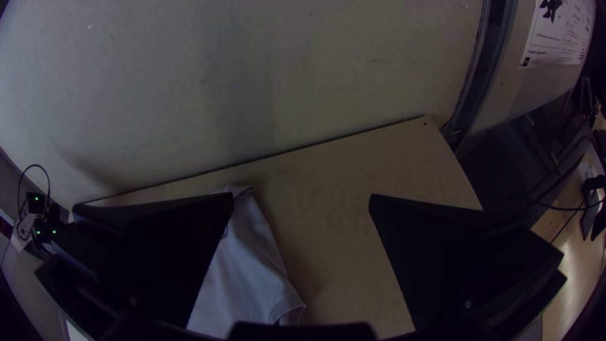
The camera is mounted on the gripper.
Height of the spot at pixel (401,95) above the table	59mm.
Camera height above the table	324mm.
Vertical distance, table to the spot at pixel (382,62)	136mm.
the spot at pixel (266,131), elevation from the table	50mm.
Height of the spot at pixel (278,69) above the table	161mm.
